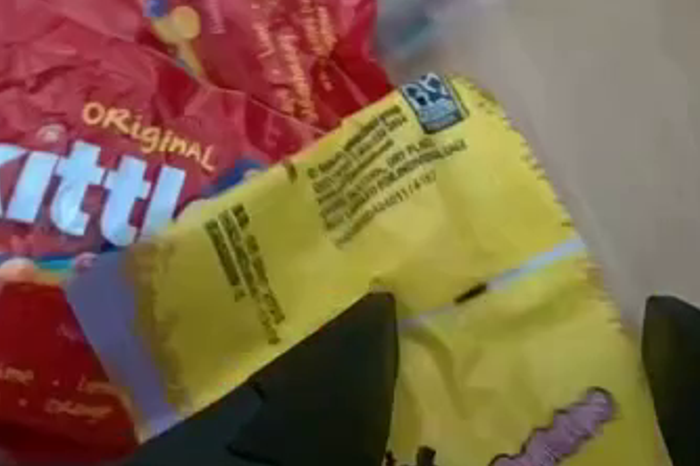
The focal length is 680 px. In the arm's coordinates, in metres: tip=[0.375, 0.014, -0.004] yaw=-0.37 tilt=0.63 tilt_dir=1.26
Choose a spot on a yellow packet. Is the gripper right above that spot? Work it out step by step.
Yellow packet: pixel (411, 320)
Where the gripper would land: (518, 312)
Offset right in the image ≈ -0.016 m
Offset up in the image ≈ -0.002 m
Image right, in the arm's axes = (cos(yaw), sin(yaw)) = (cos(-0.37), sin(-0.37)) = (0.932, -0.362)
Image up, in the arm's axes = (-sin(yaw), cos(yaw)) = (0.362, 0.932)
Move = offset right · image right + offset up · image up = -0.016 · (0.932, -0.362) + (-0.002) · (0.362, 0.932) = (-0.016, 0.004) m
Goal = tip + move = (0.375, 0.014) + (-0.016, 0.004) = (0.359, 0.018) m
Distance to move = √((-0.016)² + 0.004²) = 0.016 m
Lined up (within 0.02 m)? 0.016 < 0.02, so yes
